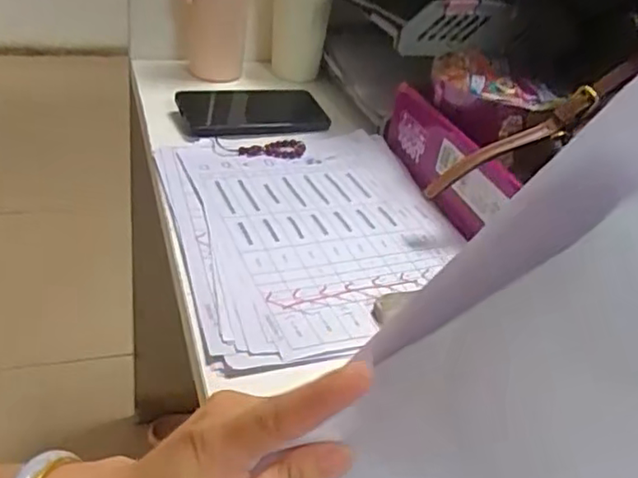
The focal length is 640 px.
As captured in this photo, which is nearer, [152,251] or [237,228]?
[237,228]

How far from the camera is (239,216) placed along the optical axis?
1.802 feet

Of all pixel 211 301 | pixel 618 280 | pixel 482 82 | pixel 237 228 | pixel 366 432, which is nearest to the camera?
pixel 618 280

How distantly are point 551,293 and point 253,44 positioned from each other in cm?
93.1

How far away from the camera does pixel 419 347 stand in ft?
0.684

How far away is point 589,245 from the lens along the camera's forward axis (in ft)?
0.513

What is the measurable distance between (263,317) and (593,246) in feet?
1.031

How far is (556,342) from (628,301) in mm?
24

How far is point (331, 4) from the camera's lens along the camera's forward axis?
0.792m

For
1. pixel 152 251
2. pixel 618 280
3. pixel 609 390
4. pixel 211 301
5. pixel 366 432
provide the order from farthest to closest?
1. pixel 152 251
2. pixel 211 301
3. pixel 366 432
4. pixel 609 390
5. pixel 618 280

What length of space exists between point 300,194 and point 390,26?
23.2 cm

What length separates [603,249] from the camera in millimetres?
157

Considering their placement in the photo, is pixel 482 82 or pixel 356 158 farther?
pixel 356 158

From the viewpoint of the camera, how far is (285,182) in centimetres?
62.0

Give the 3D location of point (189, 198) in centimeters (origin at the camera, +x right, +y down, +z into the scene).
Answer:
(-11.5, -3.6, 55.8)

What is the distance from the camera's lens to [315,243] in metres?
0.530

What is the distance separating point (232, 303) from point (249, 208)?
12.8 cm

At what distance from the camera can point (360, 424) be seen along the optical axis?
0.250 meters

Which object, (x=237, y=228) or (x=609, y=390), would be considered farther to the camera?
(x=237, y=228)

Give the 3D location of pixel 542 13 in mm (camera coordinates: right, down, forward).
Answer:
(226, -228, 651)

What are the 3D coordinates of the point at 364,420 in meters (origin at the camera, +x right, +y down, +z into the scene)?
(0.017, 0.070, 0.248)

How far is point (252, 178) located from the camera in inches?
24.05

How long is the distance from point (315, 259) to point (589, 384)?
0.337 metres
